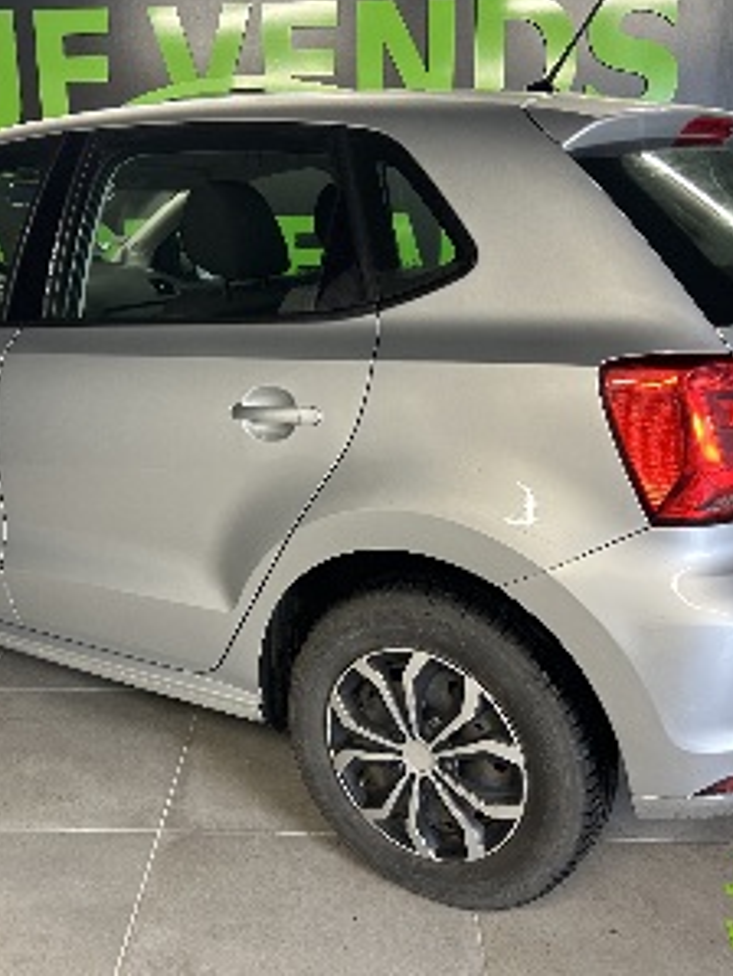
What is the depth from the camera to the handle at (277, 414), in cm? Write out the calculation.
Opposite edges: (248, 392), (317, 427)
Real size parallel to the image plane ≈ 13.2 cm
Apparent size = √((317 - 248)² + (427 - 392)²) = 77 px
Focal length ≈ 1020 px
Depth = focal length × real size / apparent size = 1020 × 13.2 / 77 = 174.9 cm
